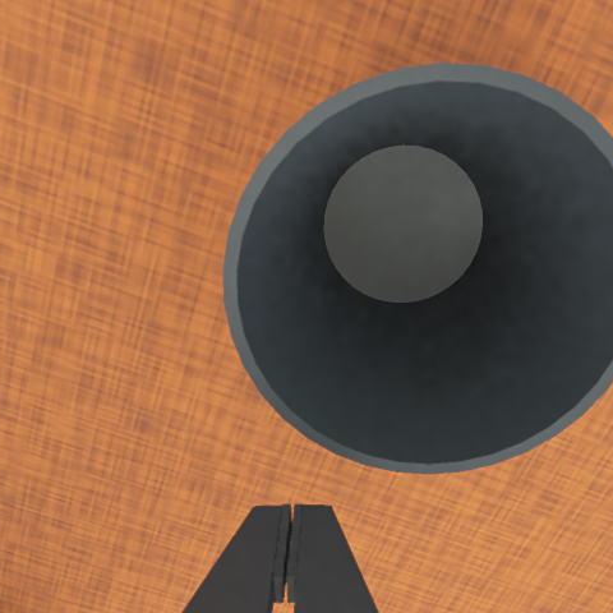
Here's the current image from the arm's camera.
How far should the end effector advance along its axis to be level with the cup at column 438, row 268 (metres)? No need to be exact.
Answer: 0.09 m
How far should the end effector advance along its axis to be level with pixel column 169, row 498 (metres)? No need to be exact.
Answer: 0.10 m
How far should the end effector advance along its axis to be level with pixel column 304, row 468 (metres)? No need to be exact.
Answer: 0.09 m
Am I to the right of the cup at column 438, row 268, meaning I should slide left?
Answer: No
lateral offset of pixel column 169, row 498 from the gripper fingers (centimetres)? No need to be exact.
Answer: Left by 7 cm
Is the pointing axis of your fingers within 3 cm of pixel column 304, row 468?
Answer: No
